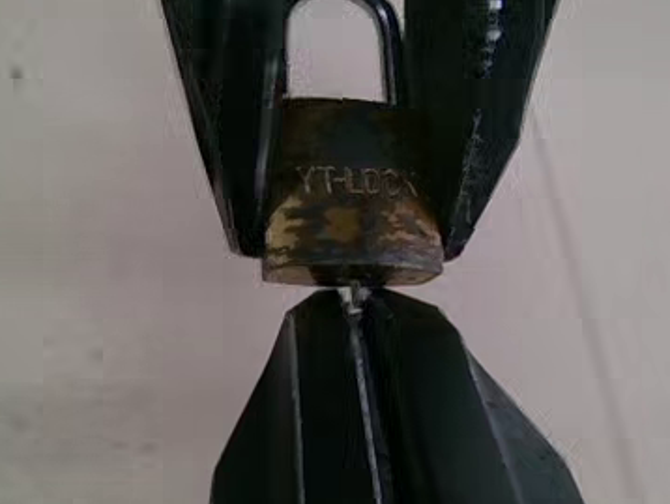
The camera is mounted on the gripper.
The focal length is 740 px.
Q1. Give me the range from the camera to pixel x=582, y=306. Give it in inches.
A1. Somewhere near 10.2 in.

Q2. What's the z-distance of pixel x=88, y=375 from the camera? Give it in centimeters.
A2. Roughly 15.7 cm from the viewpoint.

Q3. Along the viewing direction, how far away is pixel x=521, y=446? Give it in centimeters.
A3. 6.7 cm.

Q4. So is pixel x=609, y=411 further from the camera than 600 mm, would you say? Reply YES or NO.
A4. NO

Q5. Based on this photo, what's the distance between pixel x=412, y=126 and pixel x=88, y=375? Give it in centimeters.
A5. Approximately 10.0 cm.

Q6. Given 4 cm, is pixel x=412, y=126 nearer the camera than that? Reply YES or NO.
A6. NO

